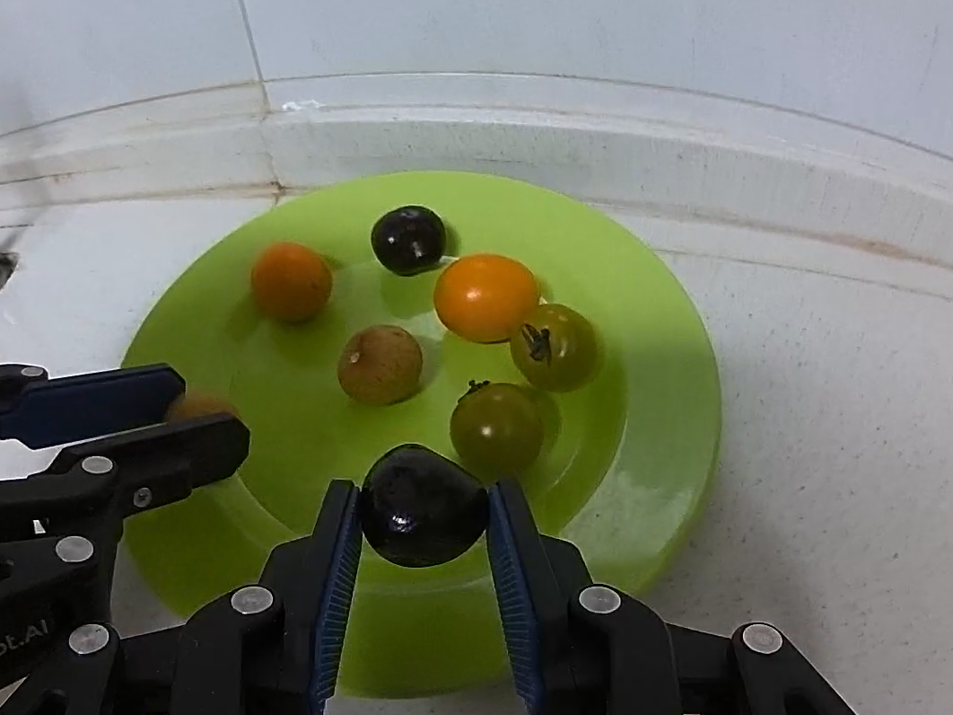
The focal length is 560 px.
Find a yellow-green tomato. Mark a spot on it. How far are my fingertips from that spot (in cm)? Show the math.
Where the fingertips would meet: at (428, 499), depth ≈ 12.9 cm
Yellow-green tomato: at (557, 347), depth ≈ 17.1 cm
Ahead = object depth − fingertip depth = 17.1 − 12.9 = 4.2 cm
Right of the fingertips ≈ 4.1 cm
Down from the fingertips ≈ -3.6 cm
Straight-line distance = √(ahead² + right² + down²) = √(4.2² + 4.1² + (-3.6)²) = 6.9 cm
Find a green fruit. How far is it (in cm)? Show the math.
Location: (497, 432)
Edges: (450, 431), (543, 431)
Size in the image = 543 − 450 = 93 px
Physical size ≈ 2.7 cm
Distance from the camera = focal length × physical size / size in the image = 560 × 2.7 / 93 = 16.3 cm
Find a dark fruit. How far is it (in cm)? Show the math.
Location: (423, 508)
Edges: (364, 481), (475, 540)
Size in the image = √((475 − 364)² + (540 − 481)²) = 126 px
Physical size ≈ 2.7 cm
Distance from the camera = focal length × physical size / size in the image = 560 × 2.7 / 126 = 12.0 cm
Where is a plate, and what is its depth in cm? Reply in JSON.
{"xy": [622, 472], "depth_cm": 15.6}
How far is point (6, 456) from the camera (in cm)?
19.5
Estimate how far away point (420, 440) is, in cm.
18.0
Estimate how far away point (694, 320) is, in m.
0.180
